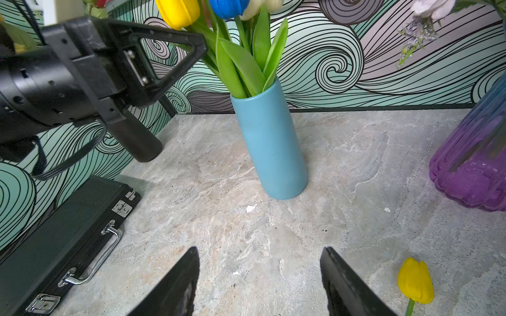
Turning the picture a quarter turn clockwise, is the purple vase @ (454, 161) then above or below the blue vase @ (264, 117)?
below
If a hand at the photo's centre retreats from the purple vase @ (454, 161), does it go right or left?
left
